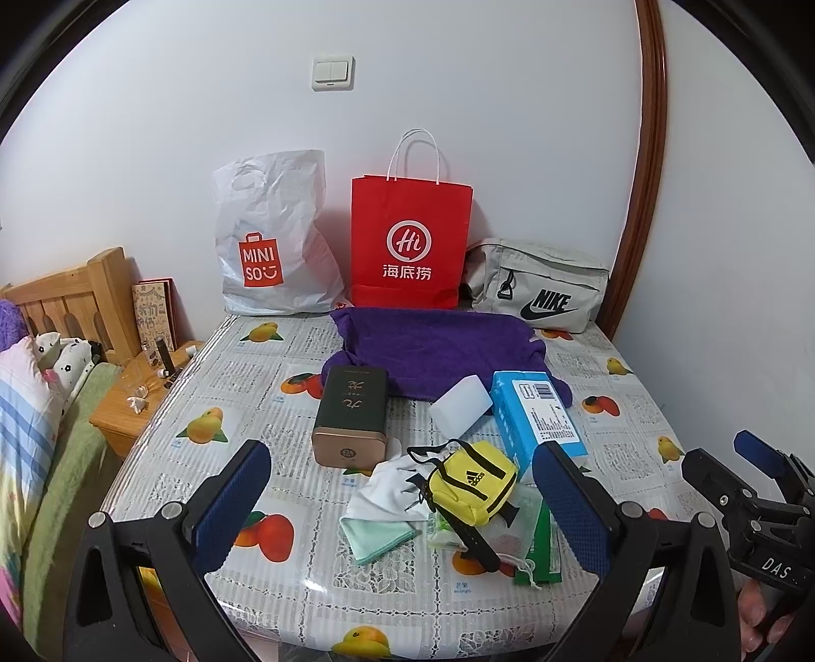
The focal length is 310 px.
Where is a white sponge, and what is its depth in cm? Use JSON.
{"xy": [461, 404], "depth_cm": 39.5}
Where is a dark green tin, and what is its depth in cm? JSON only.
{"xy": [349, 413], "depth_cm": 34.3}
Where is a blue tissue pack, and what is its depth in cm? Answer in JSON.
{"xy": [536, 418], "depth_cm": 36.1}
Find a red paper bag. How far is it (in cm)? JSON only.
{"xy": [410, 244], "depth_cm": 58.3}
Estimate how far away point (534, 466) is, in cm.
10.4
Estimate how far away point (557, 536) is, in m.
0.28
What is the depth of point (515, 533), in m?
0.29
